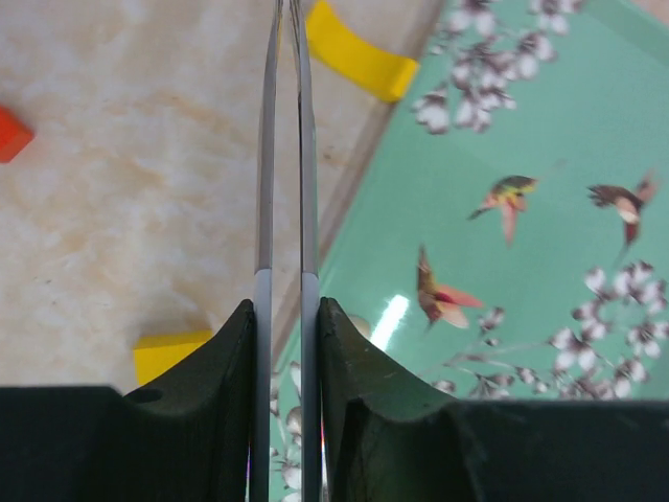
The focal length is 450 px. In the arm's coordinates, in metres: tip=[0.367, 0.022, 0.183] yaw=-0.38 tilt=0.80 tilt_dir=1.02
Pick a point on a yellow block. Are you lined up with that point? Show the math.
Yellow block: at (162, 349)
Where the gripper would land if lowered straight down: (246, 259)
Offset right in the image ≈ -0.055 m
Offset up in the image ≈ -0.054 m
Image right, in the arm's axes = (cos(yaw), sin(yaw)) = (cos(-0.38), sin(-0.38)) = (0.929, -0.371)
Image up, in the arm's axes = (-sin(yaw), cos(yaw)) = (0.371, 0.929)
Move = offset right * image right + offset up * image up = -0.055 * (0.929, -0.371) + (-0.054) * (0.371, 0.929) = (-0.071, -0.030) m
Goal = tip + move = (0.367, 0.022) + (-0.071, -0.030) = (0.296, -0.008) m
Distance to move = sqrt((-0.071)^2 + (-0.030)^2) = 0.077 m
Lined up (within 0.02 m)? 0.077 >= 0.02, so no
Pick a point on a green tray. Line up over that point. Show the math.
Green tray: at (608, 305)
Where the gripper would land if lowered straight down: (246, 259)
Offset right in the image ≈ 0.284 m
Offset up in the image ≈ -0.040 m
Image right, in the arm's axes = (cos(yaw), sin(yaw)) = (cos(-0.38), sin(-0.38)) = (0.929, -0.371)
Image up, in the arm's axes = (-sin(yaw), cos(yaw)) = (0.371, 0.929)
Move = offset right * image right + offset up * image up = 0.284 * (0.929, -0.371) + (-0.040) * (0.371, 0.929) = (0.249, -0.143) m
Goal = tip + move = (0.367, 0.022) + (0.249, -0.143) = (0.616, -0.121) m
Distance to move = sqrt(0.249^2 + (-0.143)^2) = 0.287 m
Already lined up (within 0.02 m)? 0.287 >= 0.02, so no
